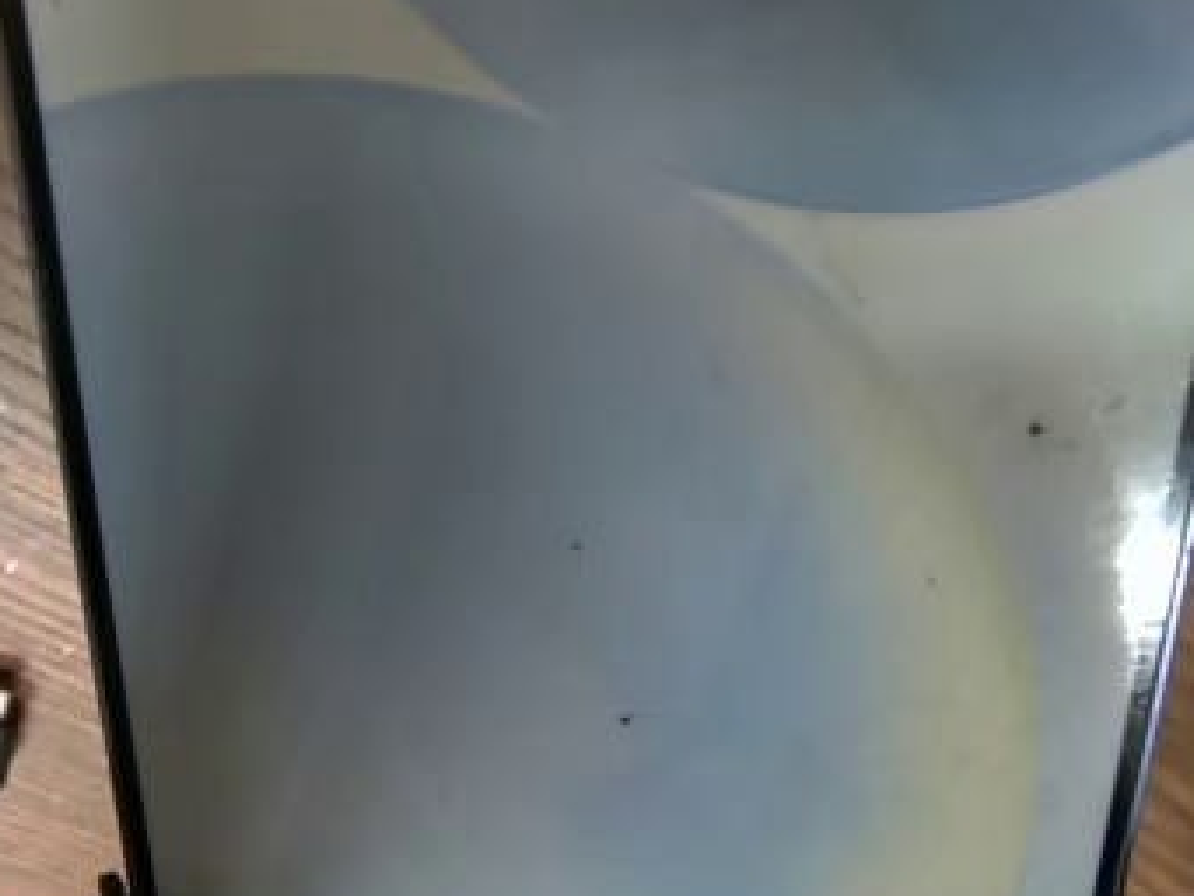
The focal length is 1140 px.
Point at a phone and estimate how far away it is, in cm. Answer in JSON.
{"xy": [639, 278], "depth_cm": 6.9}
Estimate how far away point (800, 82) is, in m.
0.065
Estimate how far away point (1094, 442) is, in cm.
7.3
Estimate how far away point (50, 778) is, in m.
0.222
